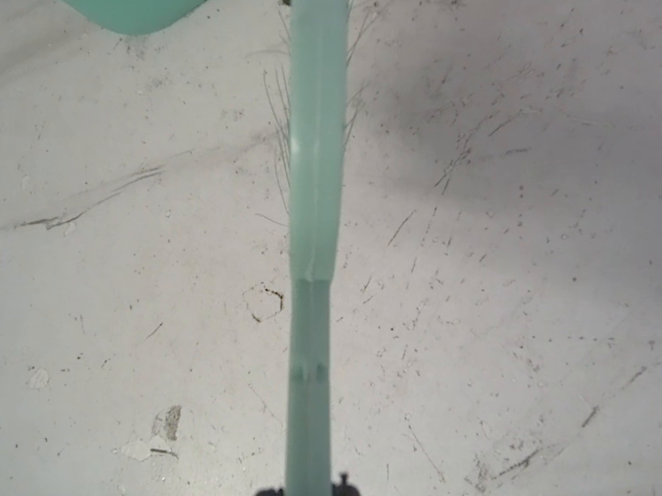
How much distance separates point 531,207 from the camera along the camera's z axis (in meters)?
0.246

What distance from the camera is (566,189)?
24.3cm

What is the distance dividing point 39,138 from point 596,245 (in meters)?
0.354

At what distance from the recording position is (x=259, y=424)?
0.268 metres

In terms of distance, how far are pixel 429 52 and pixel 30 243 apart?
0.284 m

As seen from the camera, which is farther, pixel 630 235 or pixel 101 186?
pixel 101 186

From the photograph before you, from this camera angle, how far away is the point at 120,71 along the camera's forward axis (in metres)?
0.325

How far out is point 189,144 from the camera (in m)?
0.303

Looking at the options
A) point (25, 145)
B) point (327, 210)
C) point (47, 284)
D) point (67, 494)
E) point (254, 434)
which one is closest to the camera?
point (327, 210)

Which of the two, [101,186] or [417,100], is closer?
[417,100]

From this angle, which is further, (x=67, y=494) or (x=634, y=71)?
(x=67, y=494)

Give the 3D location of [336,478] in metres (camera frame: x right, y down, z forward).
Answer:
(0.002, 0.109, 0.254)

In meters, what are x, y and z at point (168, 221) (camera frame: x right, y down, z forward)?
(-0.102, -0.016, 0.300)

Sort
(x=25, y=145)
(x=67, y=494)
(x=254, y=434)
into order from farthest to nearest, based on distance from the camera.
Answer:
(x=25, y=145)
(x=67, y=494)
(x=254, y=434)

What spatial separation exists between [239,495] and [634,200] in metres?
0.240

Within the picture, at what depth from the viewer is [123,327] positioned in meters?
0.299

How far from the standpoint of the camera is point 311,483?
0.270ft

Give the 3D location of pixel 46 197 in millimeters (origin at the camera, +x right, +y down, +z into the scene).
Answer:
(-198, -34, 329)

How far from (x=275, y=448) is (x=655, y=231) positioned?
20.9cm

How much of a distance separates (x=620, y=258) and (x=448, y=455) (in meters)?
0.117

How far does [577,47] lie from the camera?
0.250m

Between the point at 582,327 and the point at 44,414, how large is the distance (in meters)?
0.314

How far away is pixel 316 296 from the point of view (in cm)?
9.1
